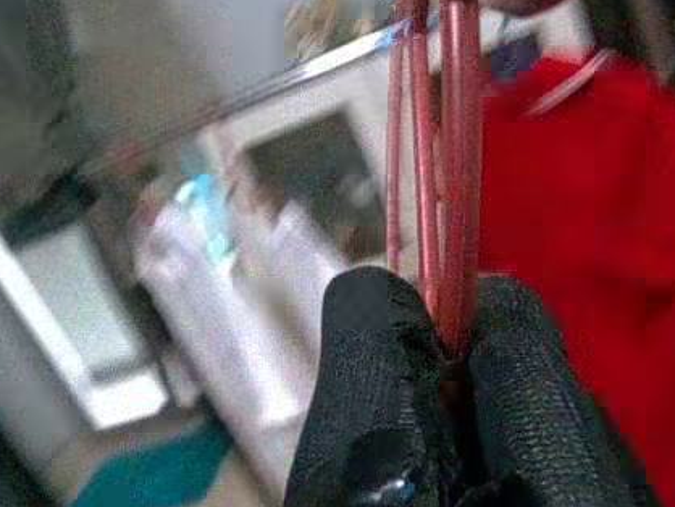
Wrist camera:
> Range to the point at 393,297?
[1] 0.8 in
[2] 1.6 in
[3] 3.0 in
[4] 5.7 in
3
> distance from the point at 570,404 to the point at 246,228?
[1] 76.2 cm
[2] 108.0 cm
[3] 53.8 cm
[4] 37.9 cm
1
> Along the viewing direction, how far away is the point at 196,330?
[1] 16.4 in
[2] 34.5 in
2
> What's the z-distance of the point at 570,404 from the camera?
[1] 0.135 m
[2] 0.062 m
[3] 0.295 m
2
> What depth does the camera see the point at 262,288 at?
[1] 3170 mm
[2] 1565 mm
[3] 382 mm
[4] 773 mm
4
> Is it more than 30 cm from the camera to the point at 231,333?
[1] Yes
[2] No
1
